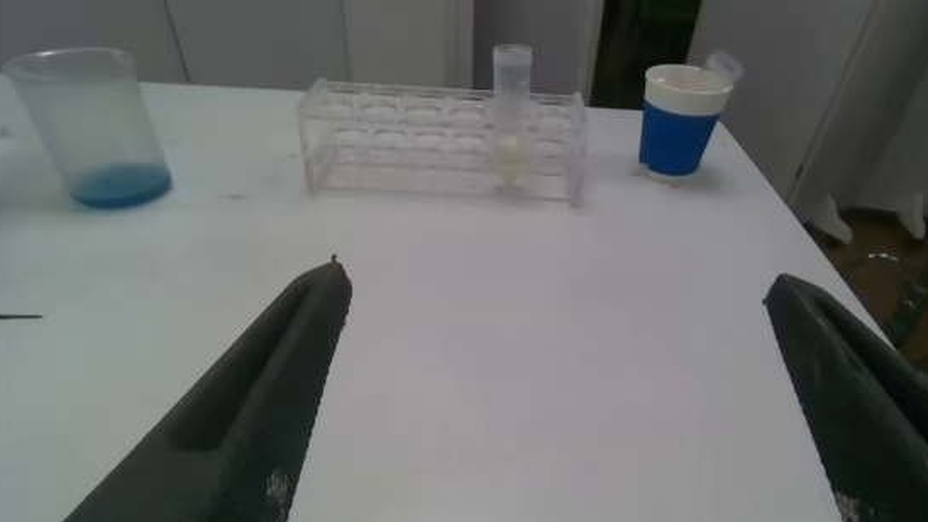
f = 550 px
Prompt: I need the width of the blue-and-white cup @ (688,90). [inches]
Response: 2.5 in

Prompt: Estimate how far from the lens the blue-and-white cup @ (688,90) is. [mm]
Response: 473 mm

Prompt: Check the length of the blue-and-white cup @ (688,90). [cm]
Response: 10.1 cm

